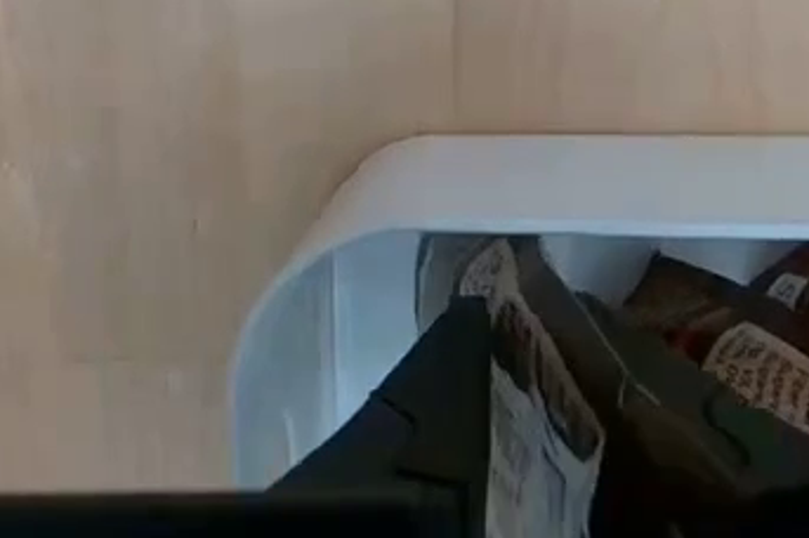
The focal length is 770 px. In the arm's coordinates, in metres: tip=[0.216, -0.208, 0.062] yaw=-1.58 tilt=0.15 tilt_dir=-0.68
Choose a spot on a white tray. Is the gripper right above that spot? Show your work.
White tray: at (562, 171)
Spot straight below the gripper: (455, 204)
Offset right in the image ≈ 0.015 m
Offset up in the image ≈ 0.015 m
Image right, in the arm's axes = (cos(yaw), sin(yaw)) = (cos(-1.58), sin(-1.58)) = (-0.009, -1.000)
Image up, in the arm's axes = (-sin(yaw), cos(yaw)) = (1.000, -0.009)
Move = offset right × image right + offset up × image up = 0.015 × (-0.009, -1.000) + 0.015 × (1.000, -0.009) = (0.015, -0.015) m
New position = tip + move = (0.216, -0.208) + (0.015, -0.015) = (0.231, -0.223) m
Length of the move = √(0.015² + (-0.015)²) = 0.021 m
Lined up (within 0.02 m)? 0.021 ≥ 0.02, so no
